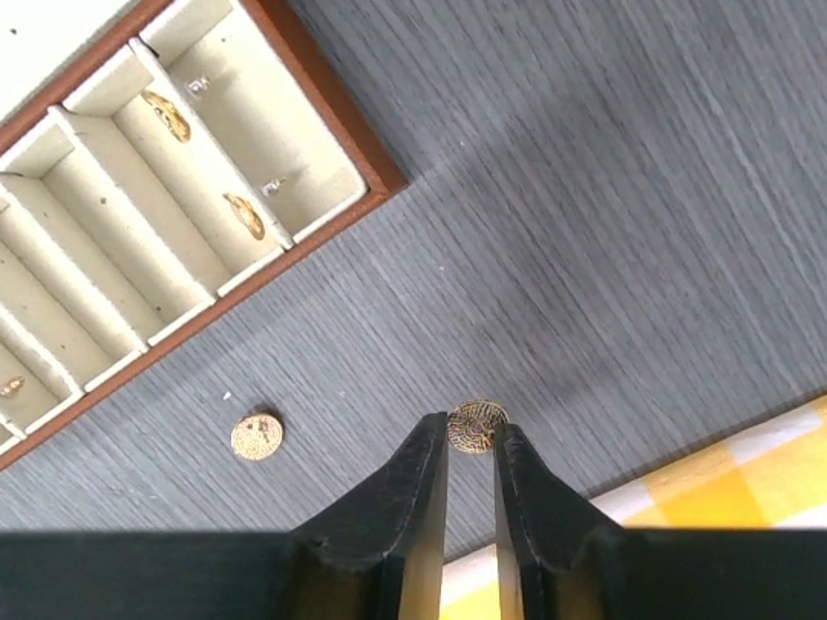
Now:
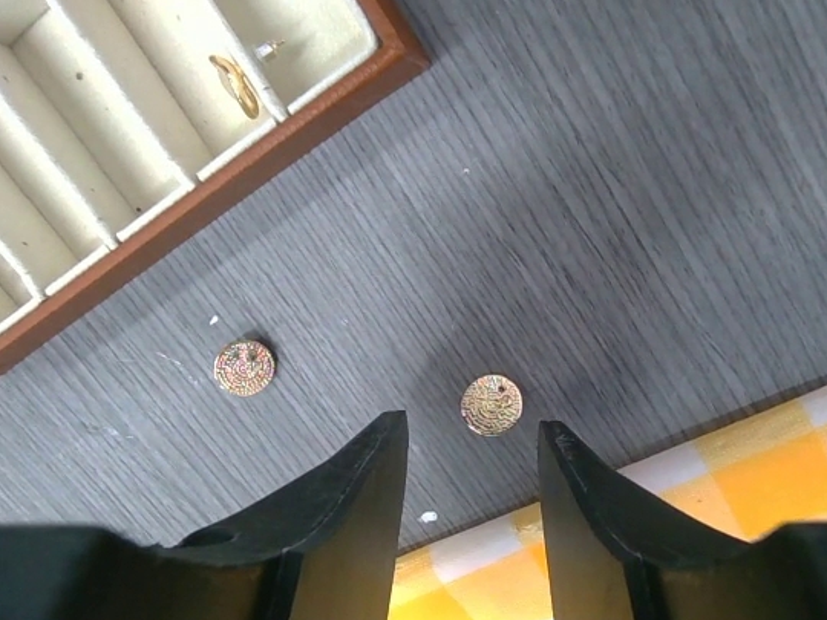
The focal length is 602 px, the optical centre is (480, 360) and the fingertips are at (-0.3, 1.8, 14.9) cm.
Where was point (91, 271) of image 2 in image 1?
[125, 371]
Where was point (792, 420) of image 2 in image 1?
[720, 458]
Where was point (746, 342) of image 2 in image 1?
[680, 396]
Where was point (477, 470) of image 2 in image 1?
[462, 511]
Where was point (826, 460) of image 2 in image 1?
[748, 489]
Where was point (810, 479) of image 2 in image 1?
[738, 506]
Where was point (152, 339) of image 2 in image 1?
[171, 413]
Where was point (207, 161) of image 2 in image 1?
[225, 279]
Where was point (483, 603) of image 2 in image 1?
out of view
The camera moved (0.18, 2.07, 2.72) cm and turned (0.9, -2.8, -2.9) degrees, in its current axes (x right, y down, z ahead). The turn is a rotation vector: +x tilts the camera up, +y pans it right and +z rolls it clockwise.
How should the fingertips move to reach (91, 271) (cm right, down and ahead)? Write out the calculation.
Same point in image 1: (125, 371)
Lens distortion: small
With the camera's turn undone = (125, 371) rotated by (-0.9, 2.8, 2.9) degrees = (163, 363)
Shift in y = 363 - 271 = 92 px
Pixels from centre = 363 - 360 = 3 px
Depth = (focal length * move down - pixels from centre * move ahead) / shift = (602 * 2.07 - 3 * 2.72) / 92 = (1246.14 - 8.16) / 92 = 1237.98 / 92 = 13.5 cm
Right of the camera = (x - centre x) * depth / focal length = (91 - 480) * 13.5 / 602 = -8.7 cm
Down from the camera = (y - centre y) * depth / focal length = (271 - 360) * 13.5 / 602 = -2.0 cm
Offset = (right, down, depth) - fingertips = (-8.7, -2.0, 13.5) - (-0.3, 1.8, 14.9) = (-8.4, -3.8, -1.4) cm
Between the fingers? no
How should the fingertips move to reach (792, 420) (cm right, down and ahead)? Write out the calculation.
Same point in image 1: (720, 458)
Lens distortion: small
With the camera's turn undone = (720, 458) rotated by (-0.9, 2.8, 2.9) degrees = (750, 483)
Shift in y = 483 - 420 = 63 px
Pixels from centre = 483 - 360 = 123 px
Depth = (focal length * move down - pixels from centre * move ahead) / shift = (602 * 2.07 - 123 * 2.72) / 63 = (1246.14 - 334.56) / 63 = 911.58 / 63 = 14.5 cm
Right of the camera = (x - centre x) * depth / focal length = (792 - 480) * 14.5 / 602 = 7.5 cm
Down from the camera = (y - centre y) * depth / focal length = (420 - 360) * 14.5 / 602 = 1.4 cm
Offset = (right, down, depth) - fingertips = (7.5, 1.4, 14.5) - (-0.3, 1.8, 14.9) = (7.8, -0.4, -0.4) cm
Between the fingers? no
